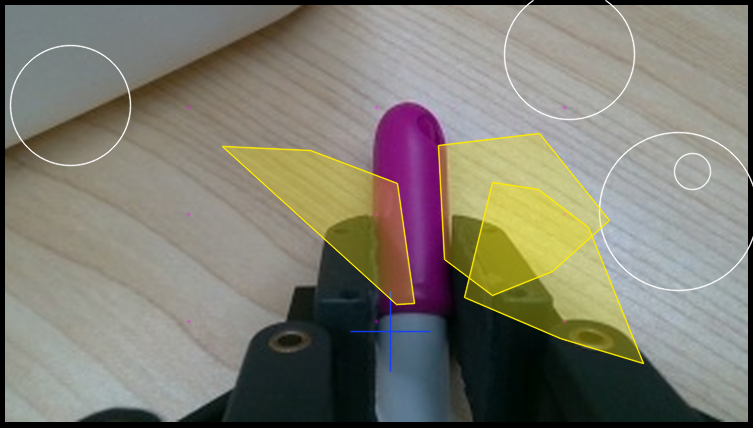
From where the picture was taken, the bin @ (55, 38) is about 4 inches away.
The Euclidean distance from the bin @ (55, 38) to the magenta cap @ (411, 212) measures 3 inches.
